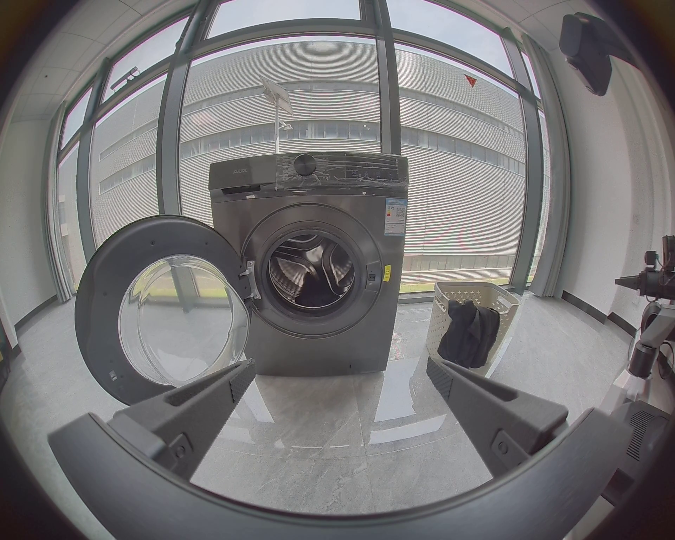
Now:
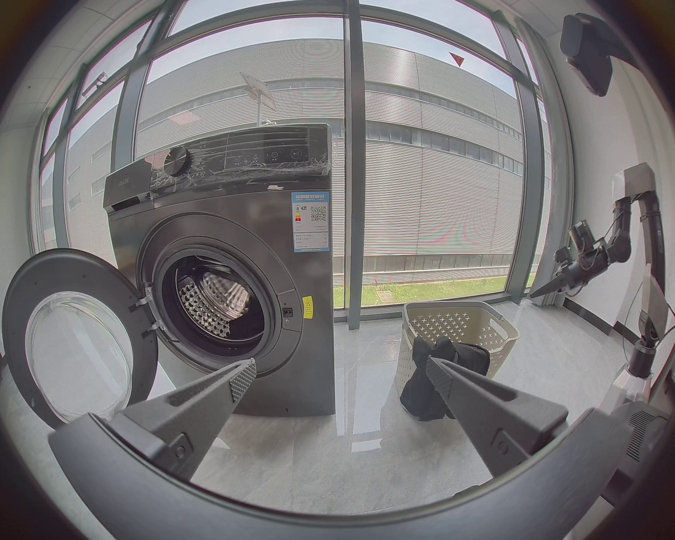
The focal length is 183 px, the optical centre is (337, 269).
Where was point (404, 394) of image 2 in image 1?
[441, 346]
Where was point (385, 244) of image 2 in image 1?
[410, 240]
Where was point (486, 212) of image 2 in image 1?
[492, 214]
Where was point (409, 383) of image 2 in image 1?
[446, 335]
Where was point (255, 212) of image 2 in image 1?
[361, 207]
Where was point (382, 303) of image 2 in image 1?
[404, 291]
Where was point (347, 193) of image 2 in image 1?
hidden
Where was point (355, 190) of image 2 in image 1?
hidden
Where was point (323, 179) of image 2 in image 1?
[404, 191]
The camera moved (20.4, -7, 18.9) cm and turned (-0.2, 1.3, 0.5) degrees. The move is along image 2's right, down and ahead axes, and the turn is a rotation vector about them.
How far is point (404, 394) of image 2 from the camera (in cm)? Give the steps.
In image 1: (441, 346)
Lens distortion: too large to triangulate
Estimated depth: about 45.7 cm
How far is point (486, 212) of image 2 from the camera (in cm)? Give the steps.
In image 1: (492, 214)
Lens distortion: too large to triangulate
Estimated depth: about 103.2 cm
